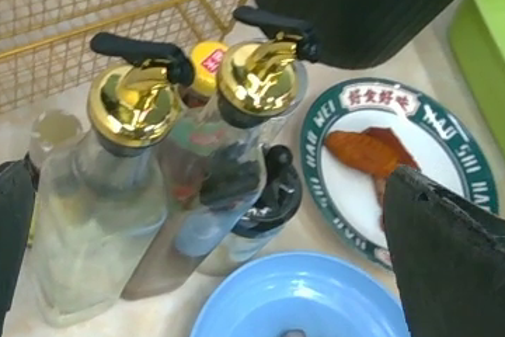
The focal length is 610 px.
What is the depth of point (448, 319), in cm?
10.8
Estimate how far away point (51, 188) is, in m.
0.294
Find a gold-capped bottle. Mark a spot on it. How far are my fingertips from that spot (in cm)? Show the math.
Where the fingertips would meet: pixel (201, 181), depth ≈ 14.9 cm
Gold-capped bottle: pixel (103, 194), depth ≈ 27.0 cm
Ahead = object depth - fingertip depth = 27.0 - 14.9 = 12.1 cm
Right of the fingertips ≈ -4.4 cm
Down from the fingertips ≈ 2.2 cm
Distance = sqrt(ahead^2 + right^2 + down^2) = sqrt(12.1^2 + (-4.4)^2 + 2.2^2) = 13.1 cm
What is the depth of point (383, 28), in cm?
57.1
